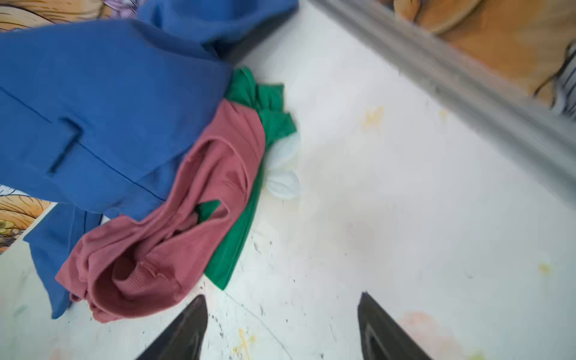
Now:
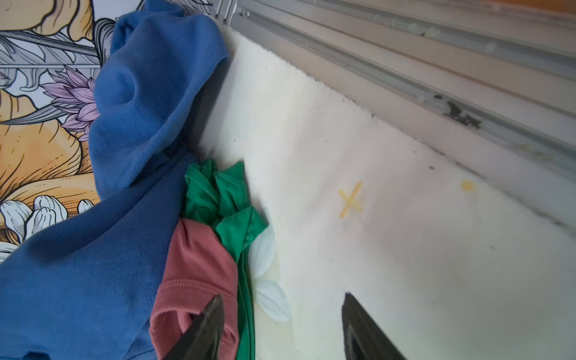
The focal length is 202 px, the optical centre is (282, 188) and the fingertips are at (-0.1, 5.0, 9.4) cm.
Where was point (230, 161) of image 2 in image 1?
[270, 82]
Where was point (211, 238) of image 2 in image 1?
[255, 116]
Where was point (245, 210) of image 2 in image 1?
[282, 113]
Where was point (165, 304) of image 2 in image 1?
[215, 134]
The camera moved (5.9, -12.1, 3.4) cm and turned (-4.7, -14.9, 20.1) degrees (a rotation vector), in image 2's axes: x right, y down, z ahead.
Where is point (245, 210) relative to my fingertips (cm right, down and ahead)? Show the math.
Same point in image 1: (282, 113)
Lens distortion: small
With the camera's turn undone = (282, 113) rotated by (4.7, 14.9, -20.1) degrees = (305, 88)
Parallax in y = 88 - 210 = -122 px
Pixels from centre = 88 - 188 = -100 px
Depth = (focal length * move down - pixels from centre * move ahead) / parallax = (202 * (-12.1) - (-100) * 3.4) / (-122) = (-2444.2 - (-340)) / (-122) = -2104.2 / (-122) = 17.2 cm
Right of the camera: about -3.2 cm
Down from the camera: about 1.7 cm
From the fingertips = (right, down, depth) - fingertips = (-3.2, 1.7, 17.2) - (-0.1, 5.0, 9.4) = (-3.1, -3.3, 7.8) cm
Between the fingers? no
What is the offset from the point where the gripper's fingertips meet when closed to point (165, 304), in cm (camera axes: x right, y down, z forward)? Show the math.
Same point in image 1: (215, 134)
Lens distortion: small
With the camera's turn undone = (215, 134) rotated by (4.7, 14.9, -20.1) degrees = (252, 137)
Parallax in y = 137 - 304 = -167 px
Pixels from centre = 137 - 188 = -51 px
Depth = (focal length * move down - pixels from centre * move ahead) / parallax = (202 * (-12.1) - (-51) * 3.4) / (-167) = (-2444.2 - (-173.4)) / (-167) = -2270.8 / (-167) = 13.6 cm
Right of the camera: about -7.9 cm
Down from the camera: about 7.3 cm
From the fingertips = (right, down, depth) - fingertips = (-7.9, 7.3, 13.6) - (-0.1, 5.0, 9.4) = (-7.8, 2.3, 4.2) cm
Between the fingers? no
